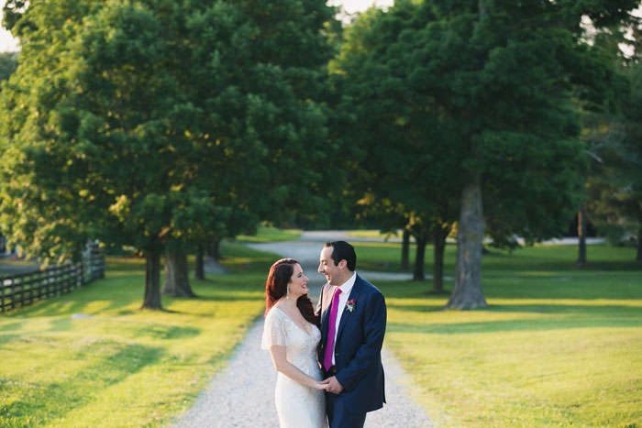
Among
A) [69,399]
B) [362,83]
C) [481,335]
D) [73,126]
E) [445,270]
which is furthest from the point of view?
[445,270]

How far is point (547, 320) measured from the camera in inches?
814

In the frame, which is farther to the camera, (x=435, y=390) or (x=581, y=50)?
(x=581, y=50)

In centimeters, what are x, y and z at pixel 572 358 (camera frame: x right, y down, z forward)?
(453, 261, 1312)

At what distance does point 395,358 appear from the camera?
14664 mm

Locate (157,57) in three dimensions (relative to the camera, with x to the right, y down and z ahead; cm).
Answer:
(-503, -482, 2241)

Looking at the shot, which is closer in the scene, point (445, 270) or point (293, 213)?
point (293, 213)

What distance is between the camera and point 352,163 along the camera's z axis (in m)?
28.8

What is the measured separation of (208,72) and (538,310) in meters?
13.5

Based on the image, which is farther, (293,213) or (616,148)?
(616,148)

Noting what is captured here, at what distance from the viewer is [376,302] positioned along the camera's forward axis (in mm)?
5730

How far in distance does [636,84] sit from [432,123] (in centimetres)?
2012

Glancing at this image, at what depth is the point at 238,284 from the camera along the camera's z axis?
3703 cm

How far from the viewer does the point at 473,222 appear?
2664 cm

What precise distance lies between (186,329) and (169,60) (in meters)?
9.21

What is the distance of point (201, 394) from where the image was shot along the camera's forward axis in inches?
431

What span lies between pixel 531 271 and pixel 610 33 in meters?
17.6

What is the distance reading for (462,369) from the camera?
1313 cm

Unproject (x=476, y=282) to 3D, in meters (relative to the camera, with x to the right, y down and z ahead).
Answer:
(5.65, 2.50, 26.50)

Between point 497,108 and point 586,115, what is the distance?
23184 millimetres

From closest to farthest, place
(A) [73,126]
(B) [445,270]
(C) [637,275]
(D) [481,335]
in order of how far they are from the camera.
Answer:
(D) [481,335] < (A) [73,126] < (C) [637,275] < (B) [445,270]

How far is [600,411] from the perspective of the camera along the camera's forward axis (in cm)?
934

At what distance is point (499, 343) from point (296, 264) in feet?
37.3
